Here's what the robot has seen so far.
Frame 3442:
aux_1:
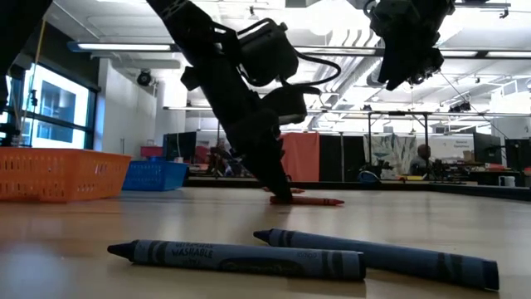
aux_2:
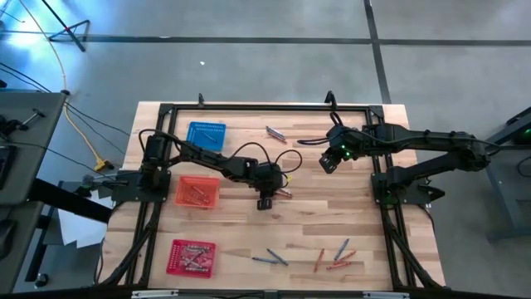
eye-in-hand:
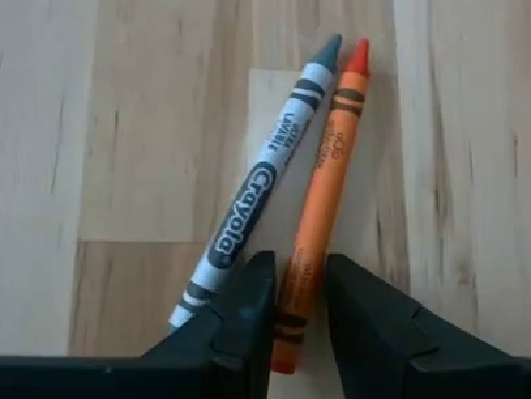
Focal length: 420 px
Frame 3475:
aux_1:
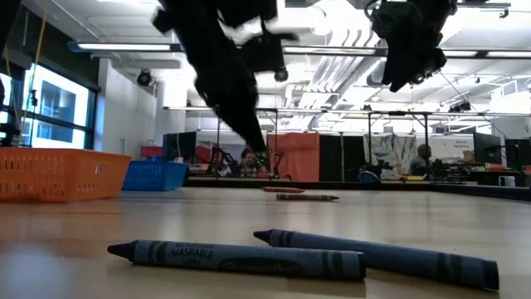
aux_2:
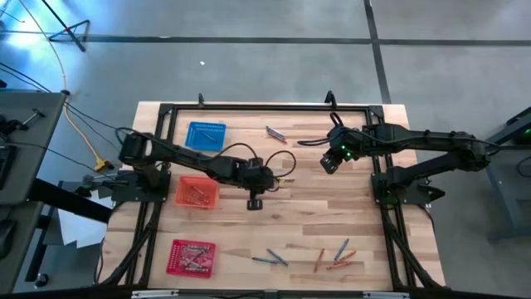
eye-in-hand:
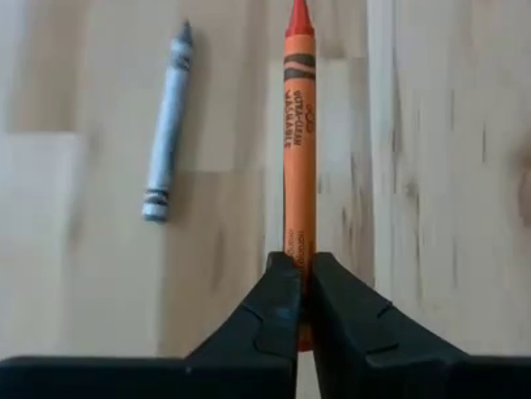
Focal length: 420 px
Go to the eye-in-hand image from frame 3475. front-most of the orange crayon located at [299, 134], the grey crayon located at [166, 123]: orange crayon
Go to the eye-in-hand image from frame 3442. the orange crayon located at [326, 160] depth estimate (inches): 4.3
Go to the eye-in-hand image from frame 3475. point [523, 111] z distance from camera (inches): 6.9
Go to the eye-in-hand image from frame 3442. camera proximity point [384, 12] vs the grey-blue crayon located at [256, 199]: grey-blue crayon located at [256, 199]
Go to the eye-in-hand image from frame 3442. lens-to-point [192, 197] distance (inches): 4.4
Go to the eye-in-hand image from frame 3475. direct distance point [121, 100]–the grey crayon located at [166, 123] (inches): 1.0
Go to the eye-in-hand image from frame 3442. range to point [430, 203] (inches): 4.6
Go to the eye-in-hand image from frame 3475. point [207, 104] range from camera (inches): 7.4
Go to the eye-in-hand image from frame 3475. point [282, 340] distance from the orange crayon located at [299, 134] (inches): 2.1
